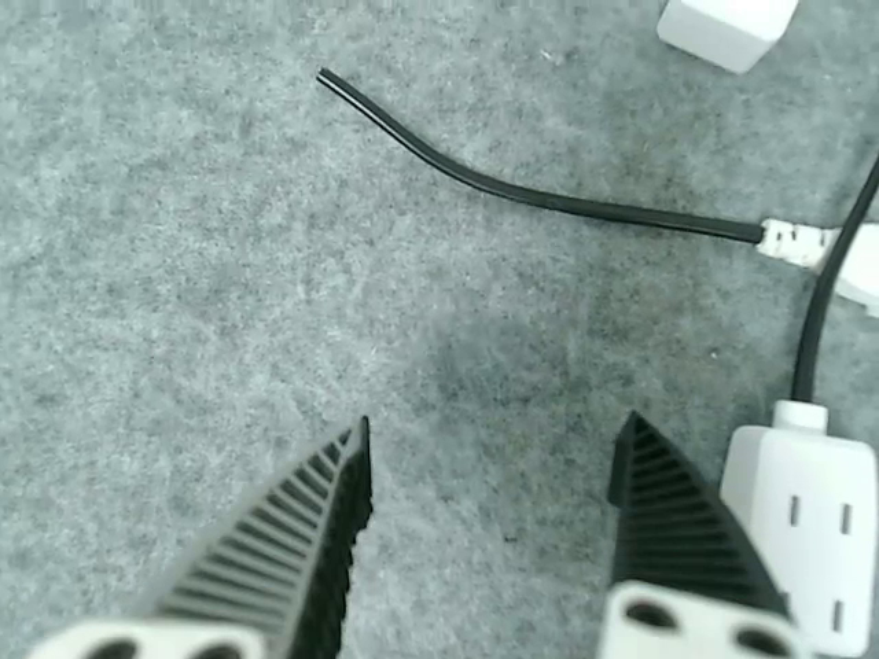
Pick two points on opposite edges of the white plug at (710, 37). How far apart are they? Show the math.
True size ≈ 3.2 cm
Opposite edges: (659, 37), (780, 37)
Size in the image = 780 − 659 = 121 px
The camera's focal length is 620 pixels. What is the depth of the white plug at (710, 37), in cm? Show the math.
Distance = focal length × true size ÷ size in the image = 620 × 3.2 ÷ 121 = 16.4 cm
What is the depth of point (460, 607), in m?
0.16
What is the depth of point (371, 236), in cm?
17.5
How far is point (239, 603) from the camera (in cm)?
7.7
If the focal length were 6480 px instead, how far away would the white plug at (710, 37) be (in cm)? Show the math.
Distance = focal length × true size ÷ size in the image = 6480 × 3.2 ÷ 121 = 171.4 cm
